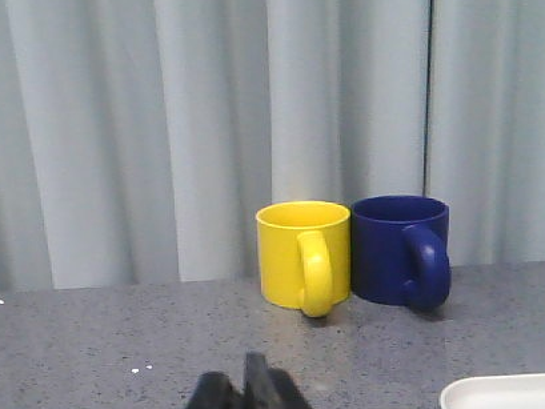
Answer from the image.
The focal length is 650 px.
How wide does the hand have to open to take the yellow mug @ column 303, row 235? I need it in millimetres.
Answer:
84
